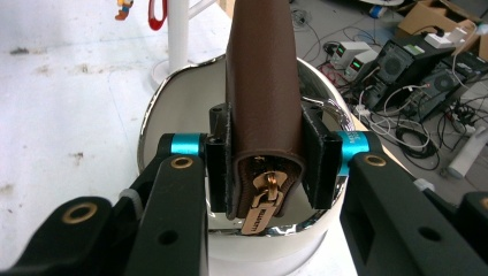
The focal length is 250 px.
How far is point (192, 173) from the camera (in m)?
0.07
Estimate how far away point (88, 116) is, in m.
0.24
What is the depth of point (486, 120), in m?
1.45
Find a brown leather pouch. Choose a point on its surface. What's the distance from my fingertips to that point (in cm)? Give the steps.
Where the fingertips would meet: at (263, 152), depth ≈ 11.2 cm
Brown leather pouch: at (262, 92), depth ≈ 9.8 cm
Ahead = object depth - fingertip depth = 9.8 - 11.2 = -1.4 cm
Right of the fingertips ≈ -0.1 cm
Down from the fingertips ≈ -2.4 cm
Total distance = sqrt(ahead^2 + right^2 + down^2) = sqrt((-1.4)^2 + (-0.1)^2 + (-2.4)^2) = 2.8 cm
